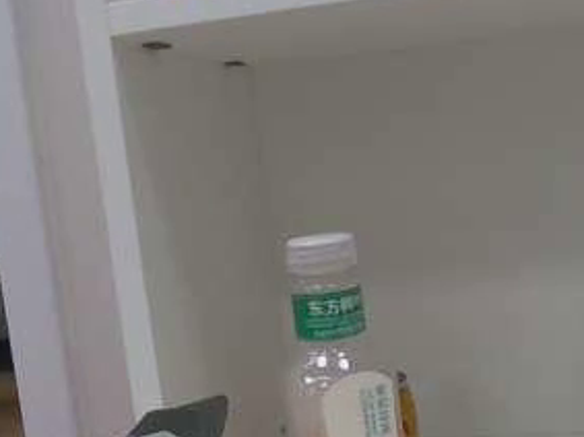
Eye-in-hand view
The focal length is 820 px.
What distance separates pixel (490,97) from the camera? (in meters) I'd estimate 0.630 m.
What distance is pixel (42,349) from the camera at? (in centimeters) I'd say 76.7 cm.
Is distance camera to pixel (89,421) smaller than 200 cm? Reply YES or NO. YES
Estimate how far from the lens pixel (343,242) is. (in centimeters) Looks like 46.0 cm.
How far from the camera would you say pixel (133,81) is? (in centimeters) 47.6 cm or so.
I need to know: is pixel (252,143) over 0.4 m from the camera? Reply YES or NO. YES
